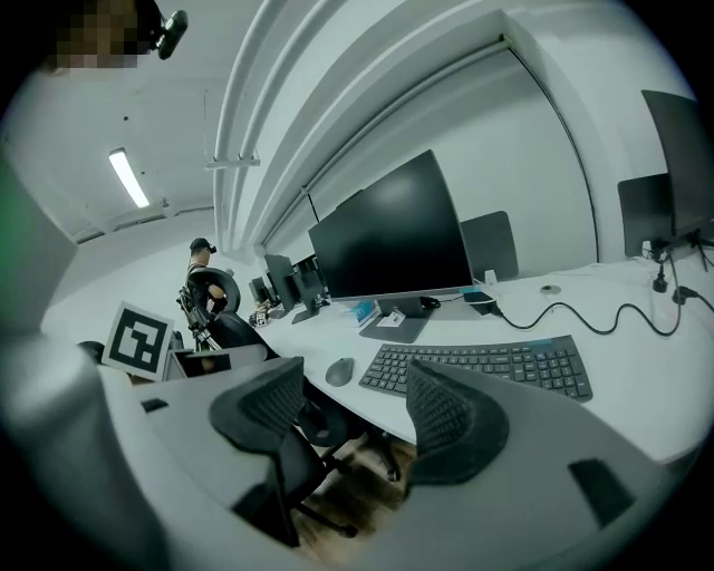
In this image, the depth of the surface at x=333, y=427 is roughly 48.3 cm.
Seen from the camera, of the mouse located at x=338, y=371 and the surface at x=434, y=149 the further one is the surface at x=434, y=149.
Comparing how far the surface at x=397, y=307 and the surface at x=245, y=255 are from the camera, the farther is the surface at x=245, y=255.
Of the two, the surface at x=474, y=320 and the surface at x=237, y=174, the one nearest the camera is the surface at x=474, y=320.
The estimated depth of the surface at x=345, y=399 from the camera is 32.2 cm.
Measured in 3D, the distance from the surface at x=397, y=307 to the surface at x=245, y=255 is 350.5 cm.
